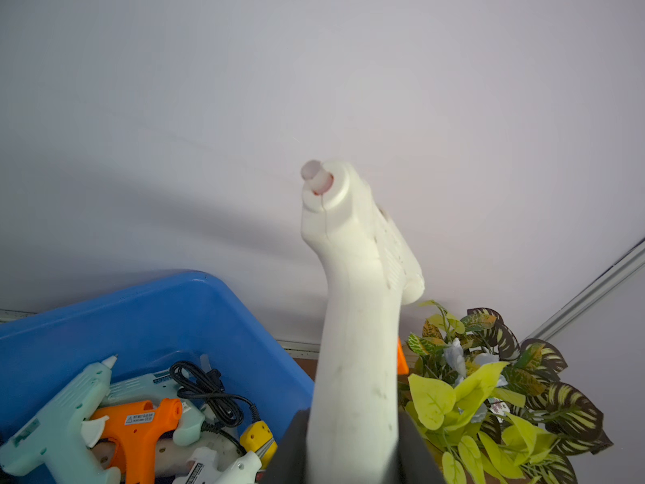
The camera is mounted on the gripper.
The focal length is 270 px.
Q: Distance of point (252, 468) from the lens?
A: Estimated at 25.3 centimeters.
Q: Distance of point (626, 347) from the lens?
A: Estimated at 52.2 centimeters.
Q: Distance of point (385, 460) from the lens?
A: Estimated at 6.2 centimeters.
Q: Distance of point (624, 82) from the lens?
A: Estimated at 33.0 centimeters.
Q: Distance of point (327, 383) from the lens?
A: Estimated at 7.2 centimeters.
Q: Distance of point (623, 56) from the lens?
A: Estimated at 31.3 centimeters.
